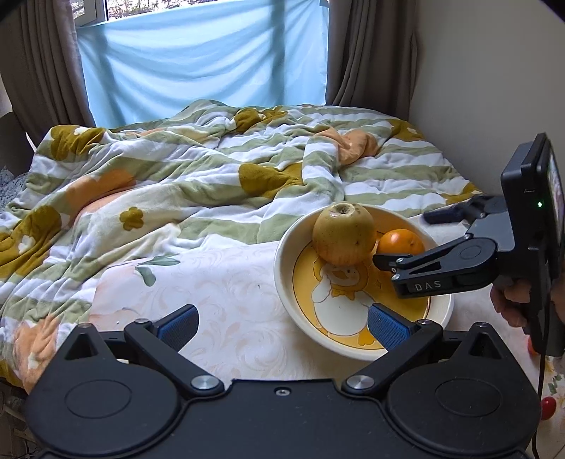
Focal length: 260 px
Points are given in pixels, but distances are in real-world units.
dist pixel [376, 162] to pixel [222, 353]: 75.9 centimeters.
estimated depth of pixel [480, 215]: 19.3 centimeters.
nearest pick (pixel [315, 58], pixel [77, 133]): Pixel [77, 133].
